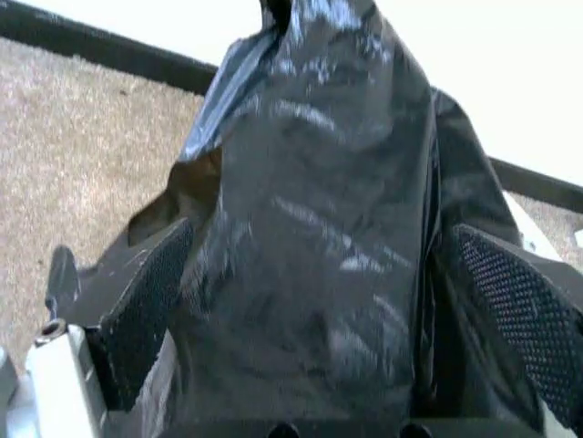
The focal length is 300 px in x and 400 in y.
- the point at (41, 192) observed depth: 382 mm
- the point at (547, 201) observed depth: 632 mm
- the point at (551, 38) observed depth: 386 mm
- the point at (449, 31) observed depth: 390 mm
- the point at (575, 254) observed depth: 610 mm
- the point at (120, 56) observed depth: 454 mm
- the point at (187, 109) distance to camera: 487 mm
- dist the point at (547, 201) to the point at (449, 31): 451 mm
